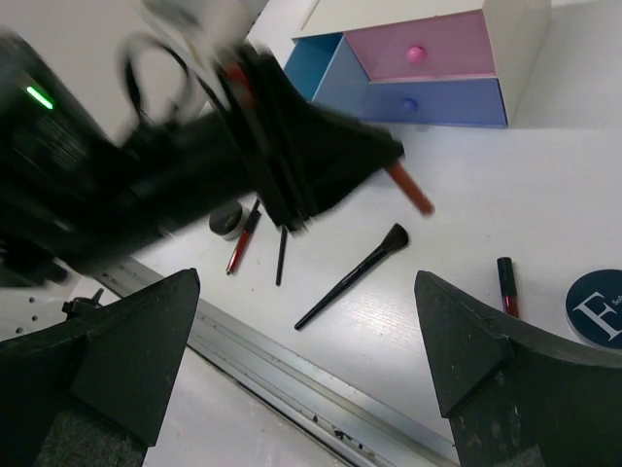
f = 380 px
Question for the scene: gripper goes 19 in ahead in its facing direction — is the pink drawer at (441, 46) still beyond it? nope
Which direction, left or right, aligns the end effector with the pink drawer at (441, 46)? right
